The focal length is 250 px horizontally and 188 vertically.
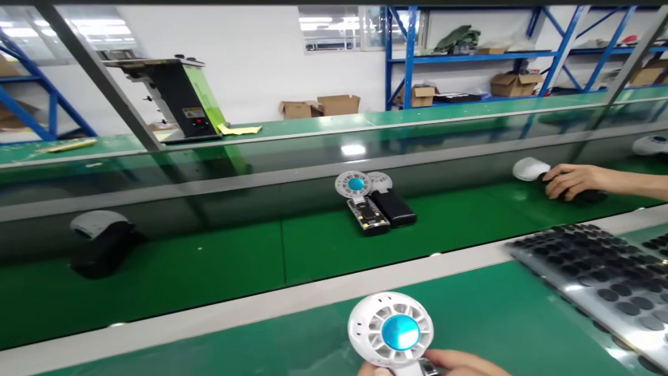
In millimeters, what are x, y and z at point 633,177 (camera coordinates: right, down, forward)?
(472, -23, 345)

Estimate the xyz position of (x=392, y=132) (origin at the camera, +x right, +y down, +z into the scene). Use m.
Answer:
(0.814, -0.994, 3.440)

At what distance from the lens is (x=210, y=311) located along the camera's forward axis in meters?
0.29

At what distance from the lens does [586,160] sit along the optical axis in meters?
1.25

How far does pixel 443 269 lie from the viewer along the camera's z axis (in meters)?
0.30

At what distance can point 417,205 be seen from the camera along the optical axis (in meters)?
0.44

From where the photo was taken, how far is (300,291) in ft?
0.97

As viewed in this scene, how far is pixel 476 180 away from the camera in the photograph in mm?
528

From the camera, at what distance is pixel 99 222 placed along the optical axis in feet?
1.43

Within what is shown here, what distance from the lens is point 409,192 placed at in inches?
19.42

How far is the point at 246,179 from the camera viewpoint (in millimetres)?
1033

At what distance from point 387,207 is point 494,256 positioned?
0.18 metres

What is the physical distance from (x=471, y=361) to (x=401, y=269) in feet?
0.53

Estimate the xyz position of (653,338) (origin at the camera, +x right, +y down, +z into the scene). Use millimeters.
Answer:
(293, 181, 180)
